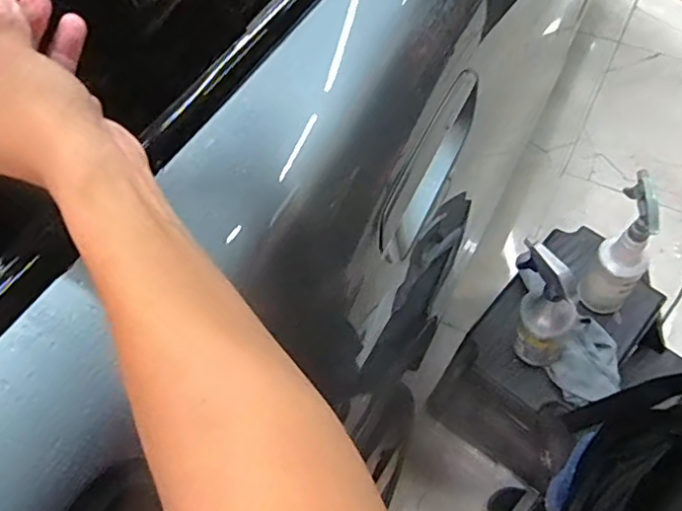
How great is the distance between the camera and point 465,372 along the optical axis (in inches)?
44.99

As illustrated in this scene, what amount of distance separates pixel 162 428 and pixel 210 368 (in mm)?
27

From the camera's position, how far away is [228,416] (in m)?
0.218

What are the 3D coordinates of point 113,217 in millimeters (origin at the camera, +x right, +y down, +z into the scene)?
(-96, -16, 257)

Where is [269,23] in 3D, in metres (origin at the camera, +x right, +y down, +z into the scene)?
(-0.057, -0.187, 0.479)

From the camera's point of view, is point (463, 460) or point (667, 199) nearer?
point (463, 460)

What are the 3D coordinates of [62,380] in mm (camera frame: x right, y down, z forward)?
(-164, 74, 360)

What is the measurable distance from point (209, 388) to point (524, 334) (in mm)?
843

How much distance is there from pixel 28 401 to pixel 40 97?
0.180 m

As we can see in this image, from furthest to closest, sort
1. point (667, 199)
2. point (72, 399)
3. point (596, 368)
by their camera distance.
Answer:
point (667, 199)
point (596, 368)
point (72, 399)

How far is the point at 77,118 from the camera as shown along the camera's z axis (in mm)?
273

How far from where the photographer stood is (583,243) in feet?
3.817

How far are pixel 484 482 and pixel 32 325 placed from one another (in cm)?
123.6

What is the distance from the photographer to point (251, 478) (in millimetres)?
208

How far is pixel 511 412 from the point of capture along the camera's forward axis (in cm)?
112.4

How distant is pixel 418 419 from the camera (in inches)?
58.04

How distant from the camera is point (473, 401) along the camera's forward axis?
1.196 metres

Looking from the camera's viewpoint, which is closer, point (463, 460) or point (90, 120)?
point (90, 120)

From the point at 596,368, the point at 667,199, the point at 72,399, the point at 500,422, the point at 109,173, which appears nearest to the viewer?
the point at 109,173

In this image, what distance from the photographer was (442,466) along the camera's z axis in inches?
56.19

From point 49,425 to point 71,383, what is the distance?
0.084 feet

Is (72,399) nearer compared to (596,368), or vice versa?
(72,399)

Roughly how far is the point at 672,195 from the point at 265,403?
1.819m
